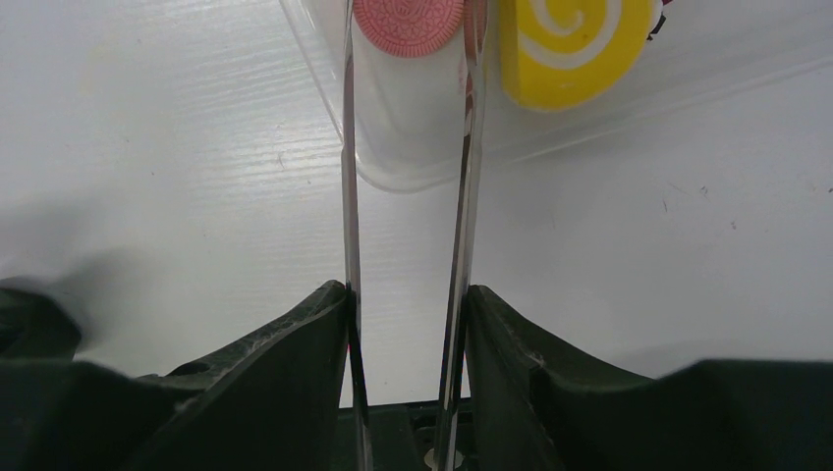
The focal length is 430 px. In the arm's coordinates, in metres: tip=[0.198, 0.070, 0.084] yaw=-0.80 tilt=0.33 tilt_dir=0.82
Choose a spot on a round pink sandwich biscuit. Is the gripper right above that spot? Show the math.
Round pink sandwich biscuit: pixel (409, 26)
Spot straight below the gripper: (411, 191)
Gap right in the picture ≈ 0.000 m
Gap up in the picture ≈ 0.077 m
Picture right, in the arm's axes = (cos(yaw), sin(yaw)) = (cos(-0.80), sin(-0.80)) = (0.697, -0.717)
Picture up, in the arm's axes = (-sin(yaw), cos(yaw)) = (0.717, 0.697)
Move = gap right × picture right + gap up × picture up = 0.000 × (0.697, -0.717) + 0.077 × (0.717, 0.697) = (0.055, 0.054) m
New position = tip + move = (0.198, 0.070) + (0.055, 0.054) = (0.253, 0.124) m
Distance to move = √(0.055² + 0.054²) = 0.077 m
Lined up (within 0.02 m)? 0.077 ≥ 0.02, so no
